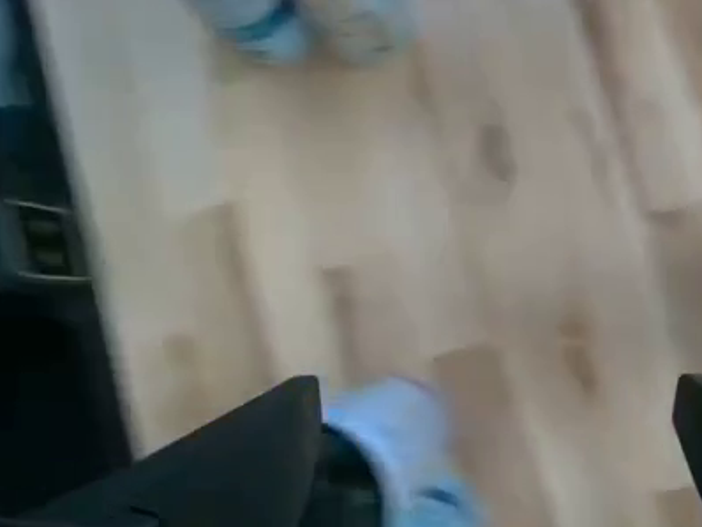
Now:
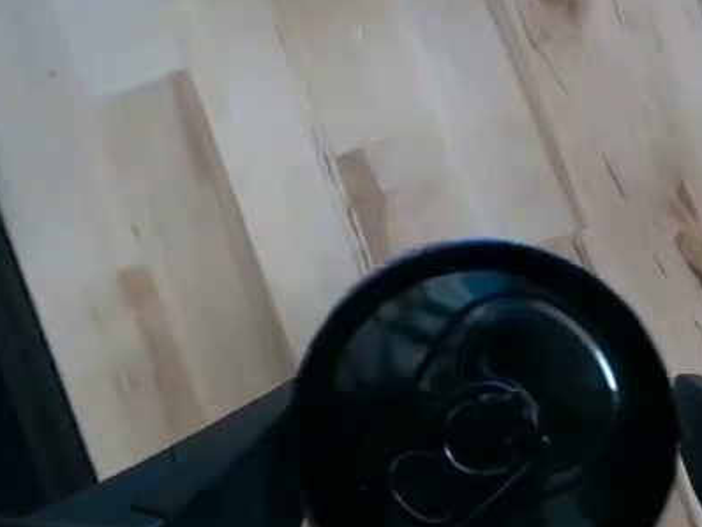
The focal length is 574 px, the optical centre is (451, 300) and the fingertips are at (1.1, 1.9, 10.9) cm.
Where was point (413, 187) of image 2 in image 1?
[376, 298]
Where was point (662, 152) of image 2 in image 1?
[562, 286]
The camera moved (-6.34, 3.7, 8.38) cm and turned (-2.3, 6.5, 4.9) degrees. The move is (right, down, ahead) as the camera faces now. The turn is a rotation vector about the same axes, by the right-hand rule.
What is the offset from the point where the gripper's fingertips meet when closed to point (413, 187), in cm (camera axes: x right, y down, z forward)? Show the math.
Match in image 1: (376, 298)
Lens distortion: small
Corrected for the turn = (376, 298) rotated by (2.3, -6.5, -4.9) degrees = (308, 284)
Parallax in x = 308 - 413 = -105 px
Pixels from centre = 308 - 451 = -143 px
Depth = (focal length · move right - pixels from centre · move ahead) / parallax = (574 · (-6.34) - (-143) · 8.38) / (-105) = (-3639.16 - (-1198.34)) / (-105) = -2440.82 / (-105) = 23.2 cm
Right of the camera = (x - centre x) · depth / focal length = (413 - 451) · 23.2 / 574 = -1.5 cm
Down from the camera = (y - centre y) · depth / focal length = (187 - 300) · 23.2 / 574 = -4.6 cm
Offset = (right, down, depth) - fingertips = (-1.5, -4.6, 23.2) - (1.1, 1.9, 10.9) = (-2.6, -6.5, 12.3) cm
Is that point where the fingertips would close? no
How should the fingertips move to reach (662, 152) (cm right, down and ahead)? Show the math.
Match in image 1: (562, 286)
Lens distortion: small
Corrected for the turn = (562, 286) rotated by (2.3, -6.5, -4.9) degrees = (493, 257)
Parallax in x = 493 - 662 = -169 px
Pixels from centre = 493 - 451 = 42 px
Depth = (focal length · move right - pixels from centre · move ahead) / parallax = (574 · (-6.34) - 42 · 8.38) / (-169) = (-3639.16 - 351.96) / (-169) = -3991.12 / (-169) = 23.6 cm
Right of the camera = (x - centre x) · depth / focal length = (662 - 451) · 23.6 / 574 = 8.7 cm
Down from the camera = (y - centre y) · depth / focal length = (152 - 300) · 23.6 / 574 = -6.1 cm
Offset = (right, down, depth) - fingertips = (8.7, -6.1, 23.6) - (1.1, 1.9, 10.9) = (7.6, -8.0, 12.7) cm
Is that point where the fingertips would close? no
